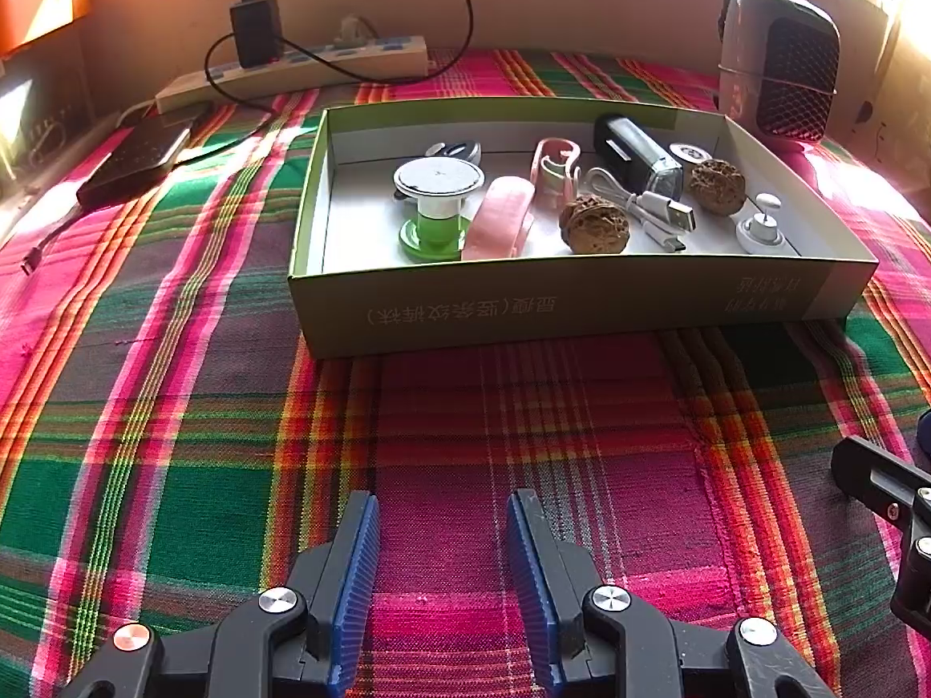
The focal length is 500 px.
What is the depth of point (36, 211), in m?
0.271
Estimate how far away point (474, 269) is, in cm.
13.8
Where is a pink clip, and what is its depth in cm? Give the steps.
Location: (501, 224)
Opposite edges: (477, 212), (528, 232)
Size in the image = sqrt((528 - 477)^2 + (232 - 212)^2) = 55 px
Real size ≈ 2.0 cm
Depth = focal length * real size / size in the image = 500 * 2.0 / 55 = 18.2 cm
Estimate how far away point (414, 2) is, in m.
0.406
